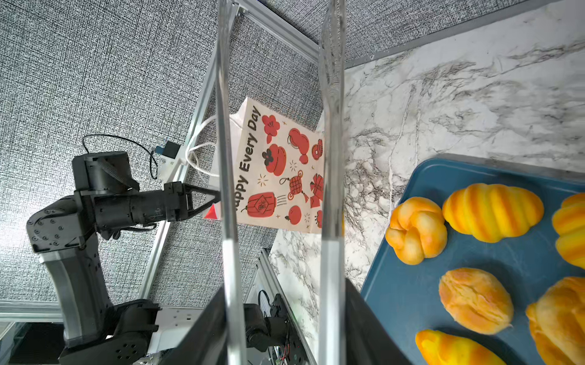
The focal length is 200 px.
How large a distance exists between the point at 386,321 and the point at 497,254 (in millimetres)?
194

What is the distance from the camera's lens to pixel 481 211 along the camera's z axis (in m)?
0.25

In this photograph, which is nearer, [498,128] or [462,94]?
[498,128]

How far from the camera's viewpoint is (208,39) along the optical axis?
62.8cm

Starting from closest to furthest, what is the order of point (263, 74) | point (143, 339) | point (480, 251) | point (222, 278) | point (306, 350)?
1. point (480, 251)
2. point (143, 339)
3. point (306, 350)
4. point (263, 74)
5. point (222, 278)

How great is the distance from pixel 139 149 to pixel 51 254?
38.2 centimetres

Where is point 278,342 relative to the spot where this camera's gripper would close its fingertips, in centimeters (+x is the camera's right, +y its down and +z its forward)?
(-1.7, 36.9, 46.0)

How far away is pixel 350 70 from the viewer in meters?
0.66

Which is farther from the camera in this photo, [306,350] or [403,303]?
[306,350]

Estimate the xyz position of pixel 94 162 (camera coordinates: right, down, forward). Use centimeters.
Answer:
(-29.7, -2.1, 32.0)

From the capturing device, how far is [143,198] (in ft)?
1.18

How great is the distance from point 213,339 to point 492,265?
348 millimetres

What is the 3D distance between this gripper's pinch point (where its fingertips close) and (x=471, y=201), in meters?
0.28

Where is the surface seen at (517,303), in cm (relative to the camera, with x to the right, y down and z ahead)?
(26.5, 13.4, 23.3)

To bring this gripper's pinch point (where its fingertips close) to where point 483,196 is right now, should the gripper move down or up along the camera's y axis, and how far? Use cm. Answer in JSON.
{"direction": "up", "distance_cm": 2.8}

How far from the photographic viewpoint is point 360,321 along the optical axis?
0.07m

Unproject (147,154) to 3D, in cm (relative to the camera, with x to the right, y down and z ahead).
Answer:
(-42.9, -6.6, 63.8)

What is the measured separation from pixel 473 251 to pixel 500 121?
0.18m

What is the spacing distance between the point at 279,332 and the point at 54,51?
89.6 cm

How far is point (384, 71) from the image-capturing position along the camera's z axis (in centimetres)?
52.8

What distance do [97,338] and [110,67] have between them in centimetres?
60.2

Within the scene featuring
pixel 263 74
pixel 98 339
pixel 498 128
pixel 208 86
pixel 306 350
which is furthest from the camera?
pixel 263 74

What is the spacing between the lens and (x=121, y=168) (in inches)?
13.17

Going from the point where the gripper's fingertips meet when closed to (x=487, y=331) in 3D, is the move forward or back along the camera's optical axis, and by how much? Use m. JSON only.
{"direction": "forward", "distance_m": 0.133}

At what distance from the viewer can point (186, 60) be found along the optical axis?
24.42 inches

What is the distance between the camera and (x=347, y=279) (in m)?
0.09

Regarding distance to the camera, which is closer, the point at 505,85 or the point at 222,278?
the point at 505,85
